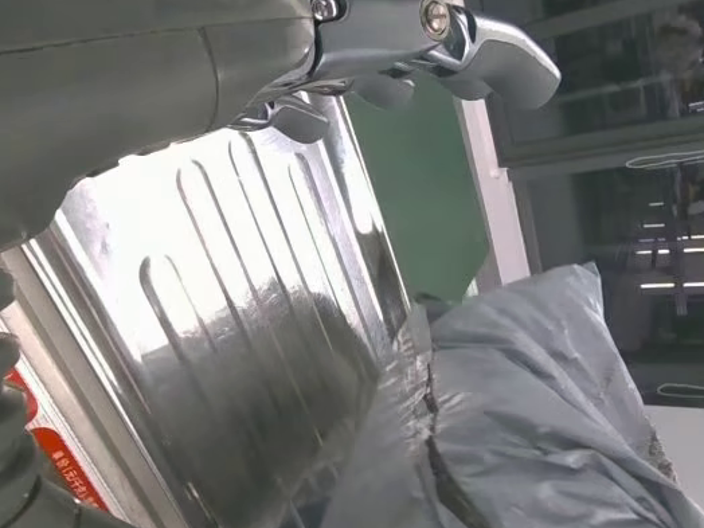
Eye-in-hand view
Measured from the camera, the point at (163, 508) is 24.3cm away.
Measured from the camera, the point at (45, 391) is 20.9cm away.
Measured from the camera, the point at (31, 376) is 20.5cm away.
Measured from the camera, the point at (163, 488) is 24.1cm away.
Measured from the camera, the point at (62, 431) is 21.5cm away.
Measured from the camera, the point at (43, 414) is 21.0cm away.
